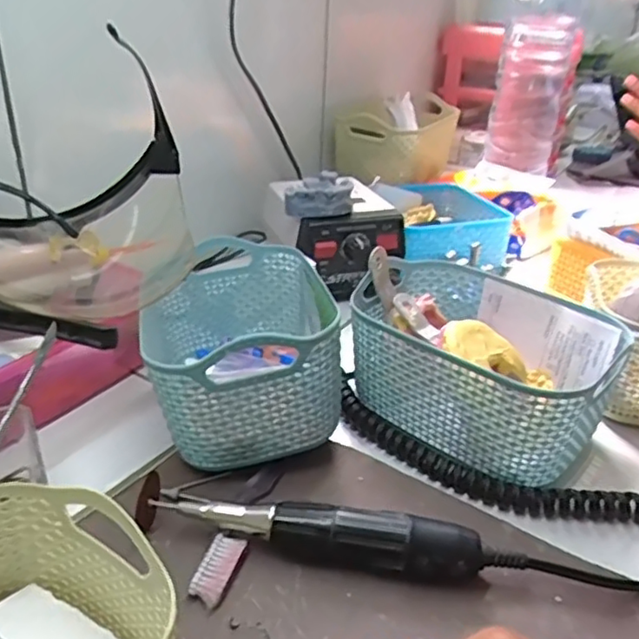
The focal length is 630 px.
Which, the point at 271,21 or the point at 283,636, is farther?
the point at 271,21

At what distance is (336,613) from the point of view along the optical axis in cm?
30.6

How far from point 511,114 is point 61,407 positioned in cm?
64.9

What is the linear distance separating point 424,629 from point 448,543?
1.60 inches

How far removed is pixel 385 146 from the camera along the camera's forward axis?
735mm

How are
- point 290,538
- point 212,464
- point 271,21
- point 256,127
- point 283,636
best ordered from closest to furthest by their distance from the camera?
point 283,636
point 290,538
point 212,464
point 256,127
point 271,21

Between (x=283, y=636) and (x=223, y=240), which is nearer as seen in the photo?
(x=283, y=636)

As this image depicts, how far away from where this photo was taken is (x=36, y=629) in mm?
256

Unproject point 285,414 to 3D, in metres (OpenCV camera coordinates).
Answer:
(-0.020, 0.055, 0.364)

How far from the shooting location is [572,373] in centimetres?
43.2

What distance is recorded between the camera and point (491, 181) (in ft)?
2.451

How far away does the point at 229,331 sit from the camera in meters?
0.504

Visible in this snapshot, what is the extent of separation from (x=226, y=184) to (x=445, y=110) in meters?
0.318

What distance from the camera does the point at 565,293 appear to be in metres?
0.613

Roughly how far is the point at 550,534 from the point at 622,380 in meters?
0.129

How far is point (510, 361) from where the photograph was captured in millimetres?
416

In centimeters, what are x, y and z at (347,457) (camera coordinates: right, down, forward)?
(1.8, 8.8, 40.4)

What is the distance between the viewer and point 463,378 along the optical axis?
0.365 meters

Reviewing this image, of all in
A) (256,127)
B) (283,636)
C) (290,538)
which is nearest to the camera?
(283,636)

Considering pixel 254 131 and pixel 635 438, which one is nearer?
pixel 635 438

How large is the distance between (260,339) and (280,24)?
0.780 meters

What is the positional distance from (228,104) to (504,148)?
378 mm

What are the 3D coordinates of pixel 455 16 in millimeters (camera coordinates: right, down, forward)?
(200, -446, 935)
